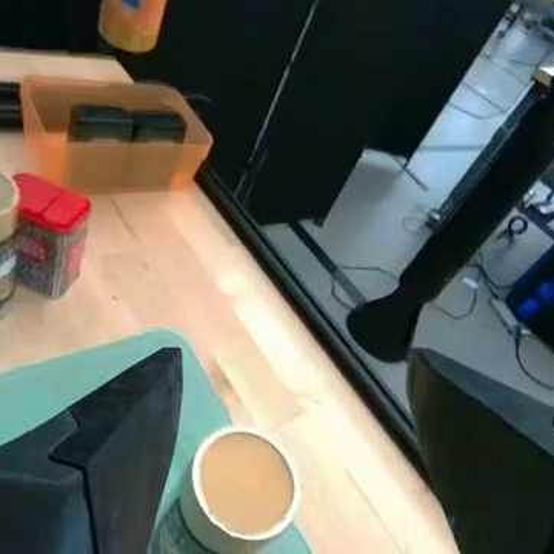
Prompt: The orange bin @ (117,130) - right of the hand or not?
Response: No

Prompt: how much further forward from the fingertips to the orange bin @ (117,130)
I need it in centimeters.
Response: Approximately 41.9 cm

